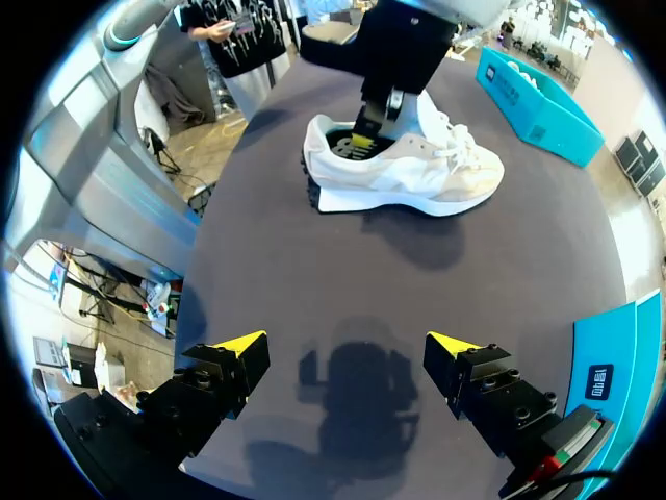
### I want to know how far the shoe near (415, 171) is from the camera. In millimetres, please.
230 millimetres

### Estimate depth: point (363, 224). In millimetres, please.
288 millimetres

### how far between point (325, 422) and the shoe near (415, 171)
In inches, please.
12.3 inches

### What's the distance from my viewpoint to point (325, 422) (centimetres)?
20.3 centimetres

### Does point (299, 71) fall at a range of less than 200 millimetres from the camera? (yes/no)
no

